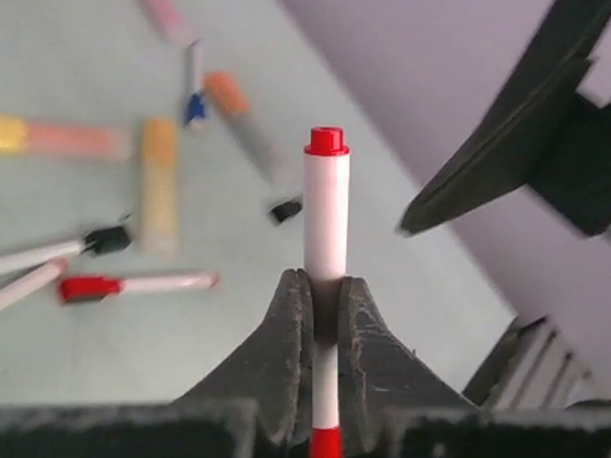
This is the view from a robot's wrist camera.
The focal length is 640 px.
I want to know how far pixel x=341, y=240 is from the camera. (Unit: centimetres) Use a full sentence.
The camera depth at pixel x=341, y=240 is 14.2 centimetres.
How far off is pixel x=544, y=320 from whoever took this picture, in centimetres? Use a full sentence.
Pixel x=544, y=320 appears at a camera distance of 72.1 centimetres.
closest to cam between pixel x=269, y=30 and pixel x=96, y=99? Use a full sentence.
Of pixel x=96, y=99 and pixel x=269, y=30, the one nearer the lens is pixel x=96, y=99.
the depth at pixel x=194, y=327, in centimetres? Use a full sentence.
The range from the camera to pixel x=194, y=327 is 41.1 centimetres.
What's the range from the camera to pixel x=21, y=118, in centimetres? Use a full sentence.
From the lens, pixel x=21, y=118 is about 39.4 centimetres away.
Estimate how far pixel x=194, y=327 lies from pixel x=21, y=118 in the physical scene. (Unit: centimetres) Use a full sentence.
The Euclidean distance from pixel x=21, y=118 to pixel x=194, y=327 measures 16.5 centimetres.
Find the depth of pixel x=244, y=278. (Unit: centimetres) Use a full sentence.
In this image, the depth of pixel x=244, y=278 is roughly 46.1 centimetres.
